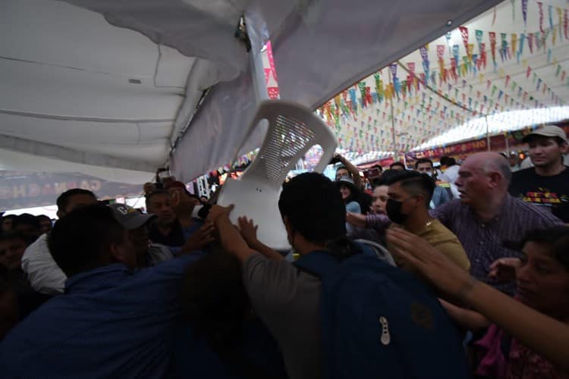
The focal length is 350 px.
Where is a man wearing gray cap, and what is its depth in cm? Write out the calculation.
Location: (140, 236)
Edge pixels: (119, 204), (158, 262)
Size in the image = sqrt((158 - 119)^2 + (262 - 204)^2) = 70 px
Physical size: about 38.5 cm
Distance = focal length * physical size / size in the image = 350 * 38.5 / 70 = 192.5 cm
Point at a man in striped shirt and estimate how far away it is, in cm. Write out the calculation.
Location: (489, 215)
Edge pixels: (479, 153), (503, 291)
Size in the image = sqrt((503 - 479)^2 + (291 - 153)^2) = 140 px
Physical size: about 78.2 cm
Distance = focal length * physical size / size in the image = 350 * 78.2 / 140 = 195.5 cm
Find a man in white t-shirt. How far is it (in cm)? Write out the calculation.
Location: (40, 251)
Edge pixels: (35, 289), (77, 188)
Size in the image = sqrt((77 - 35)^2 + (289 - 188)^2) = 109 px
Physical size: about 57.9 cm
Distance = focal length * physical size / size in the image = 350 * 57.9 / 109 = 185.9 cm
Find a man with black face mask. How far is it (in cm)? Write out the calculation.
Location: (418, 217)
Edge pixels: (392, 177), (466, 270)
Size in the image = sqrt((466 - 392)^2 + (270 - 177)^2) = 119 px
Physical size: about 65.9 cm
Distance = focal length * physical size / size in the image = 350 * 65.9 / 119 = 193.8 cm
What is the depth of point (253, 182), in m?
1.90
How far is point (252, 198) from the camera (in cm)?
185.8
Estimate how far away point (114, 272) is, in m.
1.37
